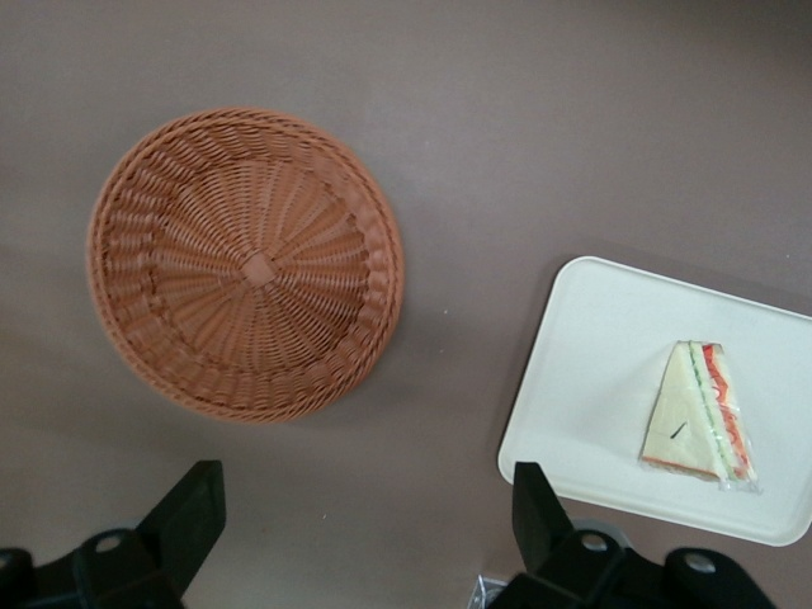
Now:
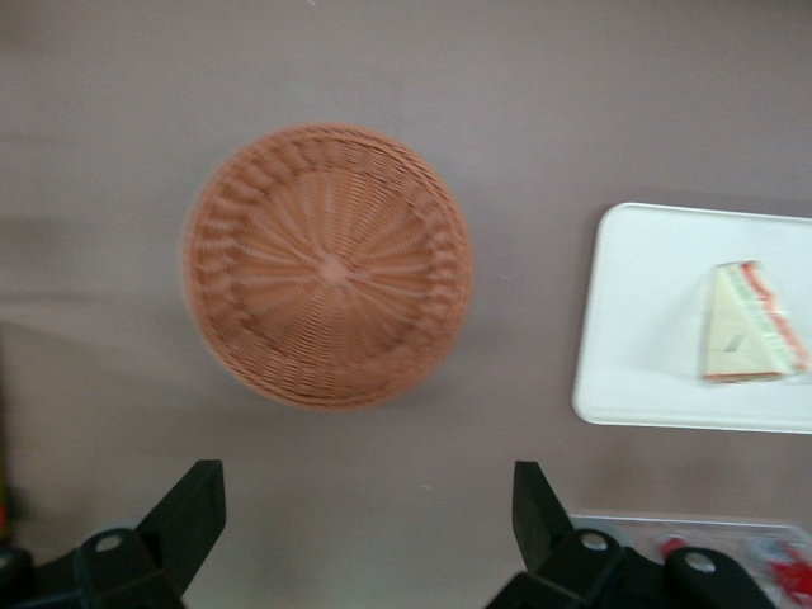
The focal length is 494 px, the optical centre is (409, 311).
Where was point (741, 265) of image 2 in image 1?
[703, 346]
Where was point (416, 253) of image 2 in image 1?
[350, 268]
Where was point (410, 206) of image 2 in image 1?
[352, 217]
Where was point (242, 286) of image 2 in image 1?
[159, 269]
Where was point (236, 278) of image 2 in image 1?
[153, 259]
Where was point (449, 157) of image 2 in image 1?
[405, 172]
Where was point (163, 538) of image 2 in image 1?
on the gripper
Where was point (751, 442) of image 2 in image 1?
[683, 536]
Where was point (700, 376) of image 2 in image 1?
[639, 456]
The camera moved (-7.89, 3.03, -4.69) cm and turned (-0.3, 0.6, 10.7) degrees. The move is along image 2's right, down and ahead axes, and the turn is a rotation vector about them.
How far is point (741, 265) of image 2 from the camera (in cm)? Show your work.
In image 1: (703, 346)
Lens distortion: small
Corrected for the turn = (703, 346) rotated by (0.3, -0.6, -10.7) degrees = (697, 289)
Shift in x = 697 - 741 = -44 px
Pixels from centre = 697 - 409 = 288 px
Depth = (focal length * move right - pixels from centre * move ahead) / shift = (494 * (-7.89) - 288 * (-4.69)) / (-44) = (-3897.66 - (-1350.72)) / (-44) = -2546.94 / (-44) = 57.9 cm
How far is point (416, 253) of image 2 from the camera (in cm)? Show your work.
In image 1: (350, 268)
Lens distortion: small
Corrected for the turn = (350, 268) rotated by (0.3, -0.6, -10.7) degrees = (338, 278)
Shift in x = 338 - 416 = -78 px
Pixels from centre = 338 - 409 = -71 px
Depth = (focal length * move right - pixels from centre * move ahead) / shift = (494 * (-7.89) - (-71) * (-4.69)) / (-78) = (-3897.66 - 332.99) / (-78) = -4230.65 / (-78) = 54.2 cm
